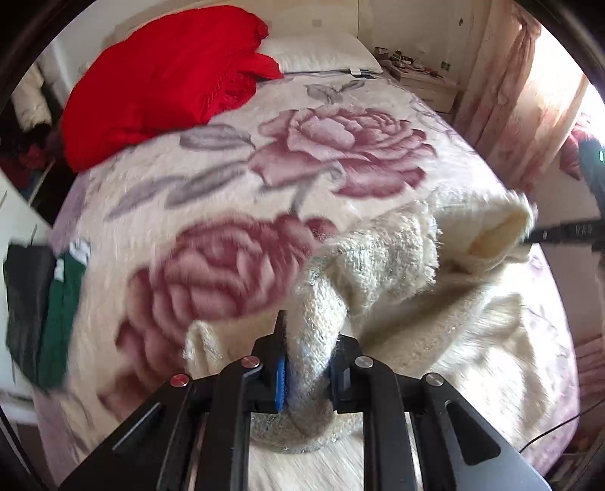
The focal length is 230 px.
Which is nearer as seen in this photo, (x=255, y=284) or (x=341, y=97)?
(x=255, y=284)

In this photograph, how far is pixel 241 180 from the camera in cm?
41.2

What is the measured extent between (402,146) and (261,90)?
469 millimetres

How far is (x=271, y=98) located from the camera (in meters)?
0.57

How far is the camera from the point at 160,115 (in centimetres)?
45.4

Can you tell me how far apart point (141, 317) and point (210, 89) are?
0.60 m

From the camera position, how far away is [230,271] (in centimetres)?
32.1

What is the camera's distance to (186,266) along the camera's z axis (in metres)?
0.32

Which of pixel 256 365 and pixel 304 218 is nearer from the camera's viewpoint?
pixel 256 365

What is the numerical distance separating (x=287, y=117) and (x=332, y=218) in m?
0.34

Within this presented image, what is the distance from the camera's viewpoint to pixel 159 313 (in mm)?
283

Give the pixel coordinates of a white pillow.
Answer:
(318, 53)

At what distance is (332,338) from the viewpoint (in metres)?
0.09

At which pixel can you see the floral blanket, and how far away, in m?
[340, 144], 0.472 m

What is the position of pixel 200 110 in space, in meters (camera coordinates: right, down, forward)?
(-0.275, -0.391, 0.495)

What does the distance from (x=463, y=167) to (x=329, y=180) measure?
0.37 metres

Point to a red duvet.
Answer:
[163,76]

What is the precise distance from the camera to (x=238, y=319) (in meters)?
0.28

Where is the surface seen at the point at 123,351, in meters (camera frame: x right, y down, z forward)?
(-0.264, 0.141, 0.247)

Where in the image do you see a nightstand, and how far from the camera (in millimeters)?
[424,79], 799 millimeters

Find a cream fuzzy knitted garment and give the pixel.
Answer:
(397, 257)
